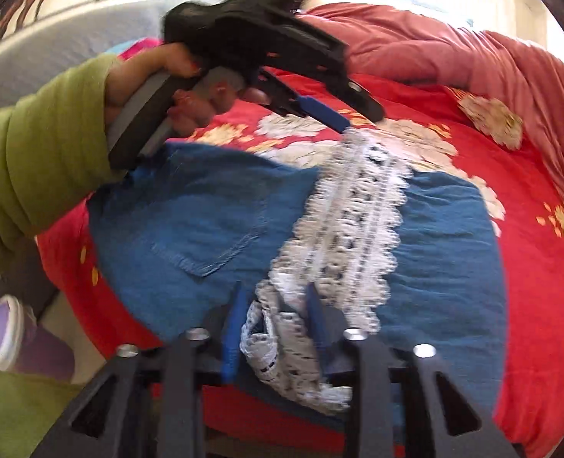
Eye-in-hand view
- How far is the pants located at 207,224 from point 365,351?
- approx 13.8 centimeters
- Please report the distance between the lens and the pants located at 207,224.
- That's 16.8 centimeters.
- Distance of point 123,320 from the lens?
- Around 14.2 centimeters.
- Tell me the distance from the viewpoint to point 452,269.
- Looks like 12.4 centimeters.
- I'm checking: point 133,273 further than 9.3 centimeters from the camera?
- Yep
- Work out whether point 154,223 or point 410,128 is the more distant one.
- Point 410,128, it's more distant.
